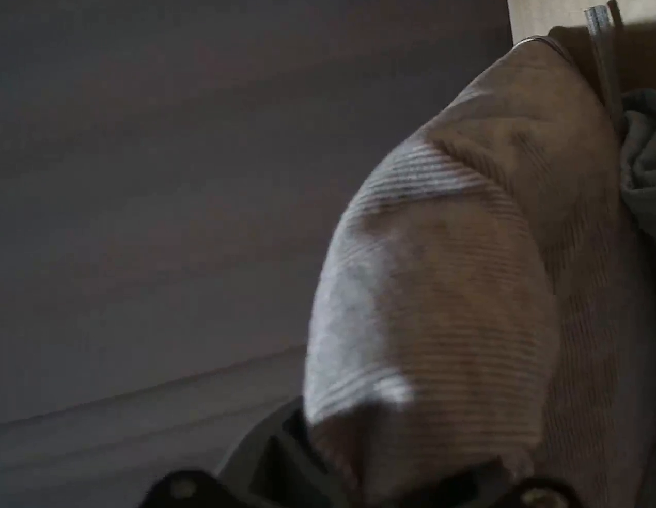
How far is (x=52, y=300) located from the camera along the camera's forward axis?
32.69 inches

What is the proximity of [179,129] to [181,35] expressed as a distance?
0.135 m

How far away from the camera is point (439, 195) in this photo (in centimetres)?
10.7

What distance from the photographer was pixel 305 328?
2.969 ft

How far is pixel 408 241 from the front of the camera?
0.329ft

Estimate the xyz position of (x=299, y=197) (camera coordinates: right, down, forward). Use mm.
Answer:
(-47, -92, 823)

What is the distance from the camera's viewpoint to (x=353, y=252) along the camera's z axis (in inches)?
4.08

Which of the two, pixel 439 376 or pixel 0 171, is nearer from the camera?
pixel 439 376

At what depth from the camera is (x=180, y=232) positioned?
0.818m

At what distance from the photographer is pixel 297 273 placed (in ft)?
2.846

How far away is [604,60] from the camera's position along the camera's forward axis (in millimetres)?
183

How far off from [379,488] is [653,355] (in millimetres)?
106

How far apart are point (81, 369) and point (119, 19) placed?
586 millimetres

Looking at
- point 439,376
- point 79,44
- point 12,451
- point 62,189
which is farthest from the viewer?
point 12,451

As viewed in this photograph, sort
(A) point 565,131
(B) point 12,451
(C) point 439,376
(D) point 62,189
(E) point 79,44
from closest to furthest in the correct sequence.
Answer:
(C) point 439,376
(A) point 565,131
(E) point 79,44
(D) point 62,189
(B) point 12,451

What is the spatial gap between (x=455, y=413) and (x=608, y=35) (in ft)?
0.598

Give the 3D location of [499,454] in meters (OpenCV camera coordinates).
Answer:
(0.030, 0.036, 0.086)

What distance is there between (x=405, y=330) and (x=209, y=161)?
29.08 inches

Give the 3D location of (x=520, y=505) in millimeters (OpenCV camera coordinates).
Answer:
(29, 38, 71)

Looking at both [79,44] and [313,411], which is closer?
[313,411]

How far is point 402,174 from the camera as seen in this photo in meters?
0.112

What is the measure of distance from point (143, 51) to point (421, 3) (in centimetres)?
42.0

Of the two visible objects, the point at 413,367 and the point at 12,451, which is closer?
the point at 413,367
